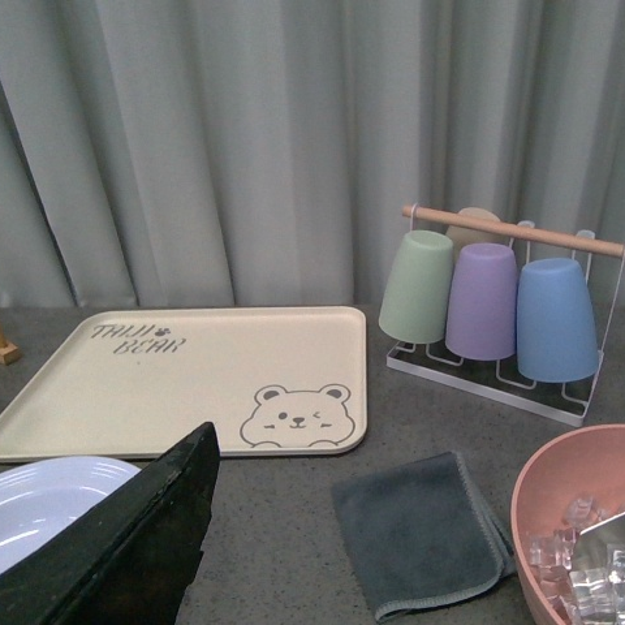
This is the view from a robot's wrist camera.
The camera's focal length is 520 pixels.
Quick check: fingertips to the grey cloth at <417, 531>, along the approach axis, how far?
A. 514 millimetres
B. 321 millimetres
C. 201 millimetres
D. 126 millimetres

C

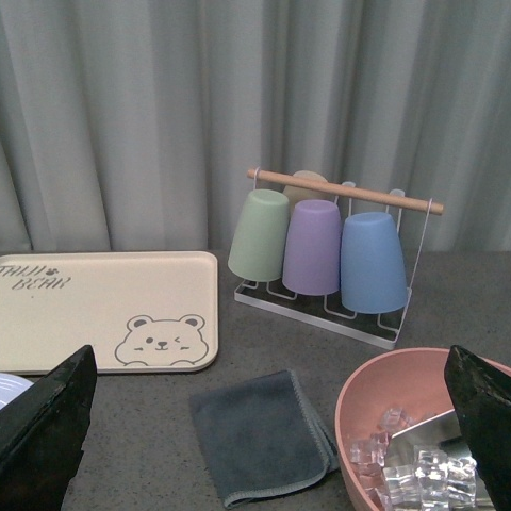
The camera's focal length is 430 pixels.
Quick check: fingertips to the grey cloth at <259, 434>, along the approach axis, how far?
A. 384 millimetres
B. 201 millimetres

B

